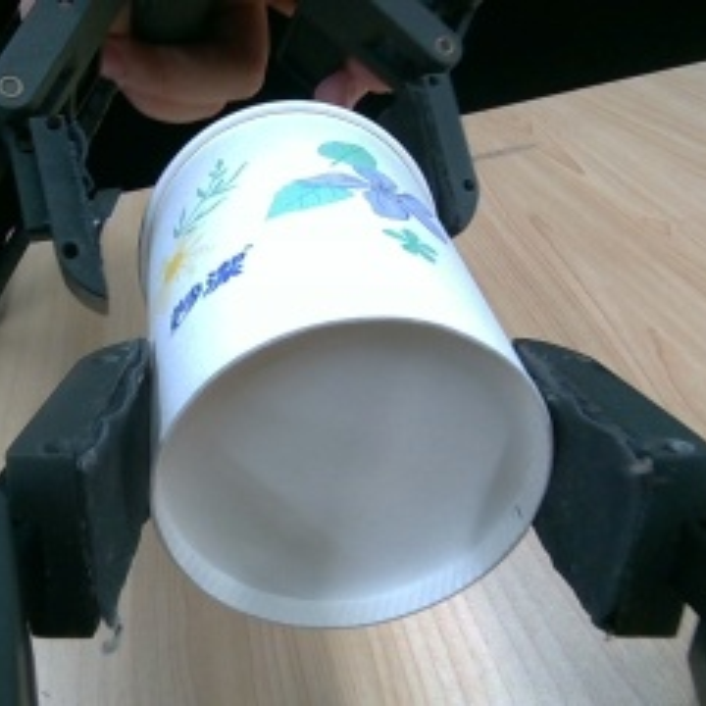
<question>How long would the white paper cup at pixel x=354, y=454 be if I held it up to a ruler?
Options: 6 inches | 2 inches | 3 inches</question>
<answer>3 inches</answer>
